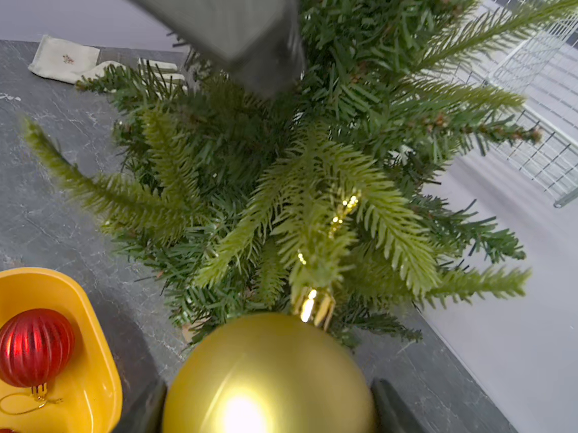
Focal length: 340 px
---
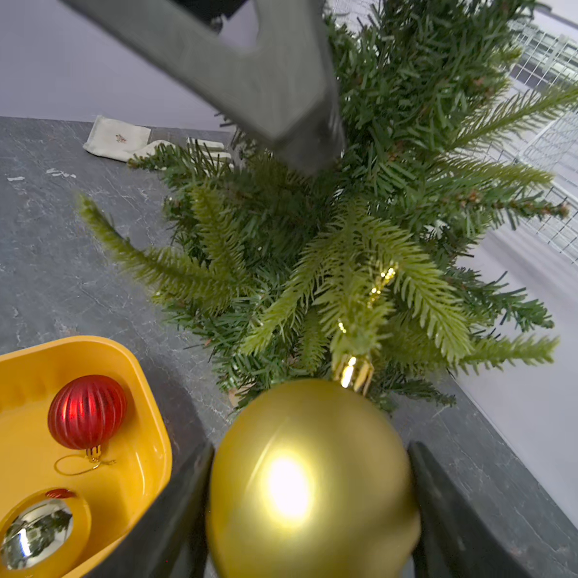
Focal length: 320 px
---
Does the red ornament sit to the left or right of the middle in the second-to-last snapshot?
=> Left
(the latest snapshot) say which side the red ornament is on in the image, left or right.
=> Left
